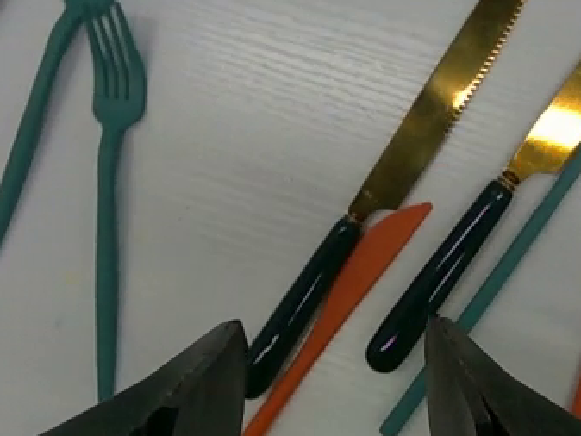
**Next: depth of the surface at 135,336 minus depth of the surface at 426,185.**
around 44 millimetres

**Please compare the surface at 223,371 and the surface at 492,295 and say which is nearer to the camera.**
the surface at 223,371

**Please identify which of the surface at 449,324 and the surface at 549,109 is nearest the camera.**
the surface at 449,324

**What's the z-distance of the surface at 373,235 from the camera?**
around 249 millimetres

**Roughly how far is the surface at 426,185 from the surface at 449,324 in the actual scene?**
around 113 millimetres

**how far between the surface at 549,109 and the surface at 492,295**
around 67 millimetres

